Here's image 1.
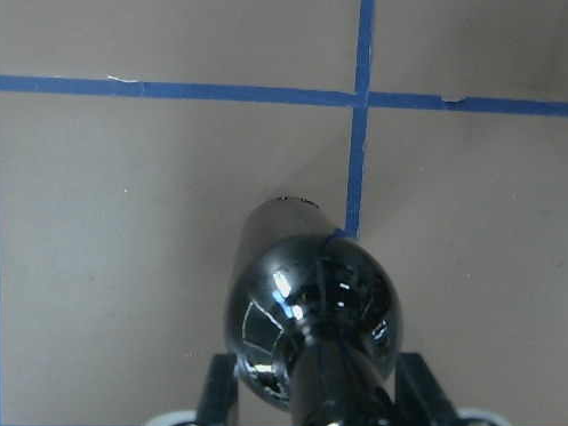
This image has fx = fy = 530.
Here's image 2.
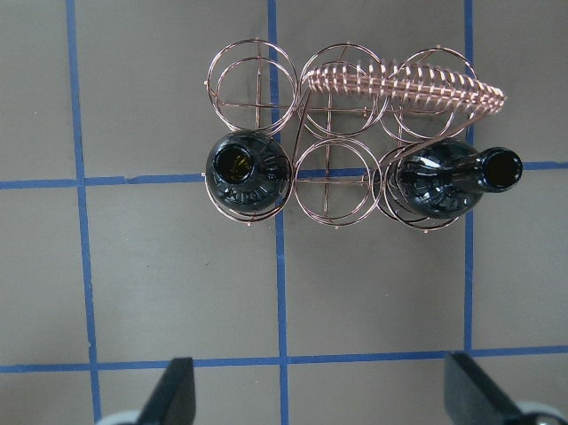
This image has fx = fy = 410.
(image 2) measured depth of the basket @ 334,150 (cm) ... 51
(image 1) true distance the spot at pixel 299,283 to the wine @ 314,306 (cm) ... 1
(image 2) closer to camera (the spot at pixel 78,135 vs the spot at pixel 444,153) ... spot at pixel 444,153
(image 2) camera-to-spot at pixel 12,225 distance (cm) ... 51
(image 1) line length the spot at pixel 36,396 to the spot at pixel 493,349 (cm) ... 33
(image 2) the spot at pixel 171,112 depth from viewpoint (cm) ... 50
